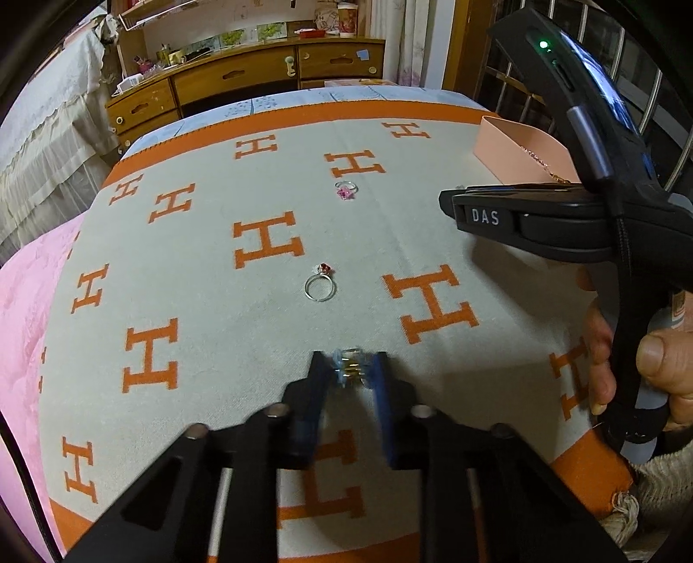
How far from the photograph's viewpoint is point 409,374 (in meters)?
0.127

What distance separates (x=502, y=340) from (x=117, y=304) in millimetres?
264

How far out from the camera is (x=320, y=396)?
0.296 ft

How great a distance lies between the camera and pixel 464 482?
0.156 ft

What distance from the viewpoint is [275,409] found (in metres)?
0.079

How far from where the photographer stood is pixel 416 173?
21.7cm

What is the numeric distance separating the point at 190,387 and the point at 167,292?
2.73 inches

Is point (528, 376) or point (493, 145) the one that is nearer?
point (528, 376)

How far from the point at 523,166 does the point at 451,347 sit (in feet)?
0.610

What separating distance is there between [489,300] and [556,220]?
0.307 feet

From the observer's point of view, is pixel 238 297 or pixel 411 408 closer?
pixel 411 408

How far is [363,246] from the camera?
170 mm

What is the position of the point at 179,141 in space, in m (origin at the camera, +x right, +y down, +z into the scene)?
(-0.234, -0.214, 0.277)

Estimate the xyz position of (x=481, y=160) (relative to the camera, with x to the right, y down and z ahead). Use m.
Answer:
(0.151, -0.146, 0.239)

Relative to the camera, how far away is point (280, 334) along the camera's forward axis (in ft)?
0.453

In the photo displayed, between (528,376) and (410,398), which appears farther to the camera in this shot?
(528,376)

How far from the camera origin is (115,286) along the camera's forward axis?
15.3cm
